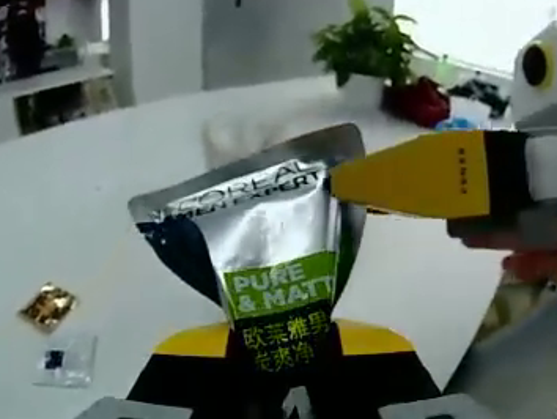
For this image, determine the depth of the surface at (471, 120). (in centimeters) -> I'd say 75.0 cm.
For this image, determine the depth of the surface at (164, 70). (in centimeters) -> Maybe 256.5 cm.
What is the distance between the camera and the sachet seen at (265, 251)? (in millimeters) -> The camera is 116 mm from the sachet seen at (265, 251).
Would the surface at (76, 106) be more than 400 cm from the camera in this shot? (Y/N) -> N
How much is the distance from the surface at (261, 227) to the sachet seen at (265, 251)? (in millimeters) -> Roughly 11 mm in a straight line.
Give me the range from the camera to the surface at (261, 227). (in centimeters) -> The depth is 12.3 cm.
